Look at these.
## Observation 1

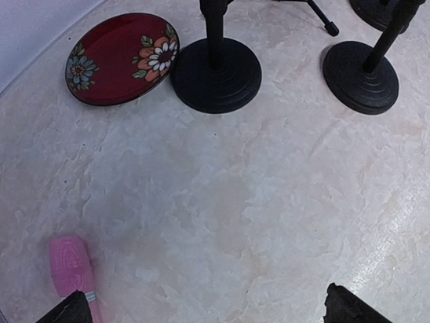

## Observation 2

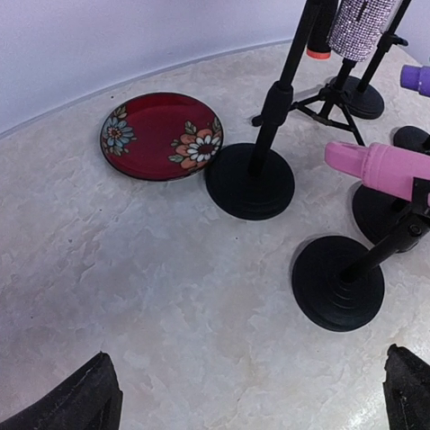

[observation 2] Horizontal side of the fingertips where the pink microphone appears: right
